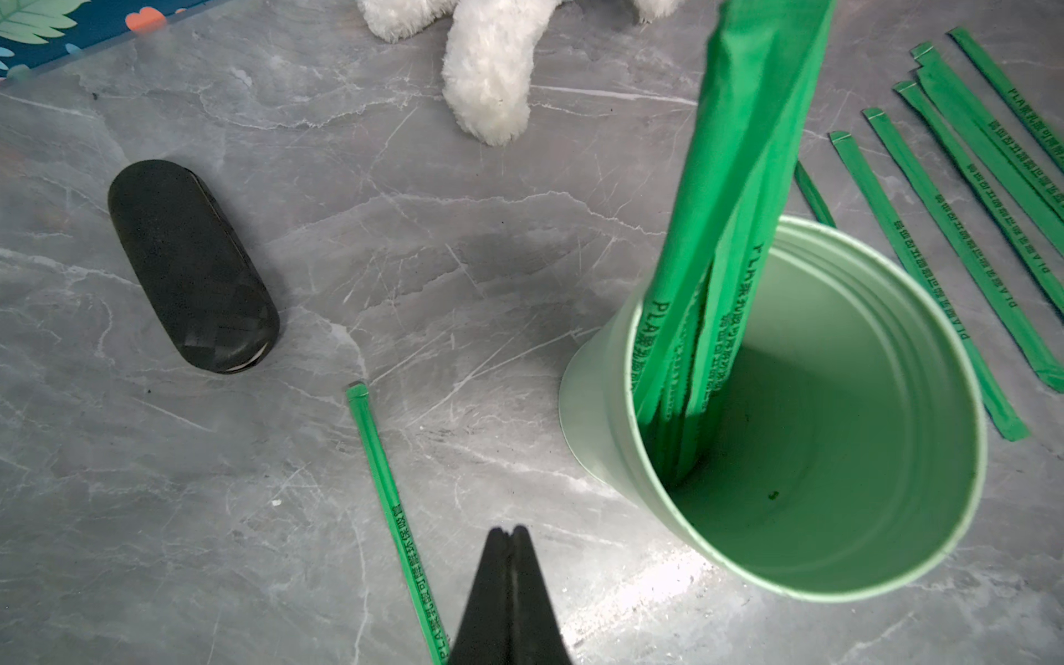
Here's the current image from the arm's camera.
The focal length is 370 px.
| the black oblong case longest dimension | 17 cm. |
